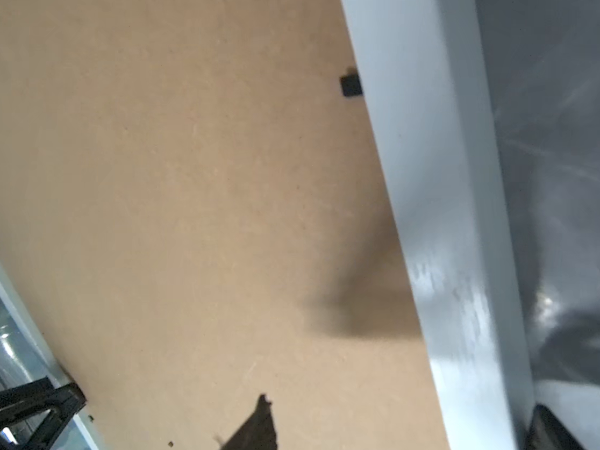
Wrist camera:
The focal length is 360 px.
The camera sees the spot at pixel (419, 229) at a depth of 77 mm.
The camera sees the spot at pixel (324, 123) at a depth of 97 mm.
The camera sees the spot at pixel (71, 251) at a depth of 233 mm.
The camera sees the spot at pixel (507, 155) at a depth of 79 mm.
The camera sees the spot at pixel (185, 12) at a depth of 111 mm.
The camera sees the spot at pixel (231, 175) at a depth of 124 mm.
